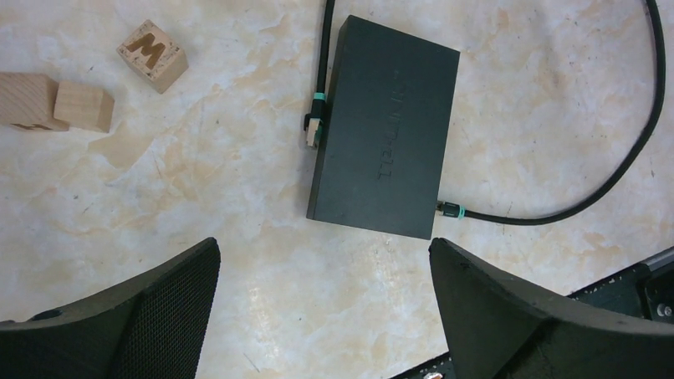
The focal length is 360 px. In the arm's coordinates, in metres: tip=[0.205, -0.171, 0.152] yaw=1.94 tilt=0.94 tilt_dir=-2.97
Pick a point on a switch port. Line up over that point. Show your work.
Switch port: at (433, 207)
Spot straight below the gripper: (278, 233)
Gap right in the image ≈ 0.121 m
Gap up in the image ≈ 0.021 m
Image right, in the arm's axes = (cos(yaw), sin(yaw)) = (cos(1.94), sin(1.94)) = (-0.361, 0.933)
Image up, in the arm's axes = (-sin(yaw), cos(yaw)) = (-0.933, -0.361)
Move = gap right × image right + gap up × image up = 0.121 × (-0.361, 0.933) + 0.021 × (-0.933, -0.361) = (-0.063, 0.105) m
New position = tip + move = (0.205, -0.171) + (-0.063, 0.105) = (0.142, -0.066) m
Distance to move = √((-0.063)² + 0.105²) = 0.122 m
Lined up before moving (within 0.02 m)? 0.122 ≥ 0.02, so no
